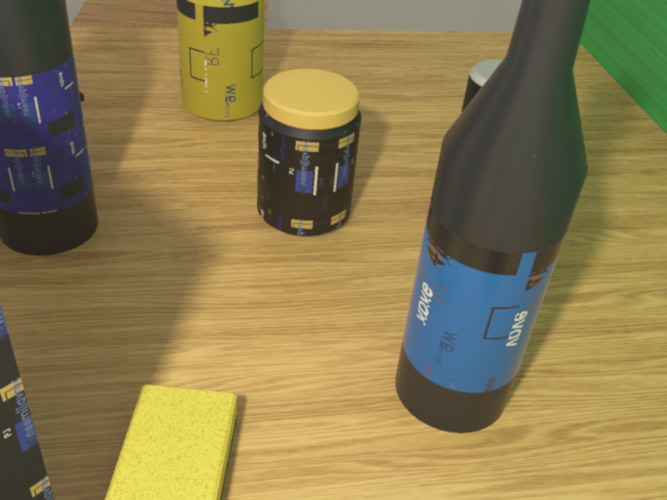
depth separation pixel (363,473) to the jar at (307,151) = 11.2 cm
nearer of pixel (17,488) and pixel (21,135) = pixel (17,488)
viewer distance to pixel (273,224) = 61.8 cm
